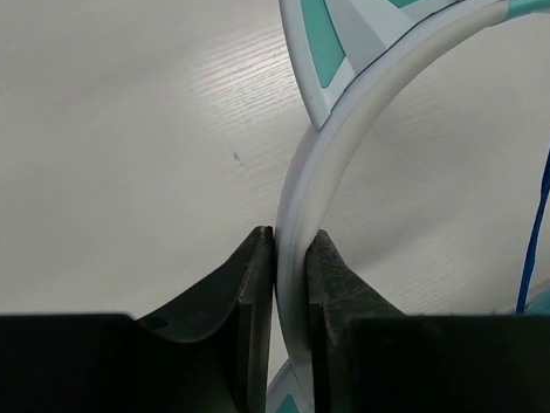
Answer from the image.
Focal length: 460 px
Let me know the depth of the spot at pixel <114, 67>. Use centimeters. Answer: Depth: 34 centimeters.
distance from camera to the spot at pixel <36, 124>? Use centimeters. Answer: About 33 centimeters from the camera.
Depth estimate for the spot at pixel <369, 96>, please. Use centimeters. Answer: 11 centimeters or so.
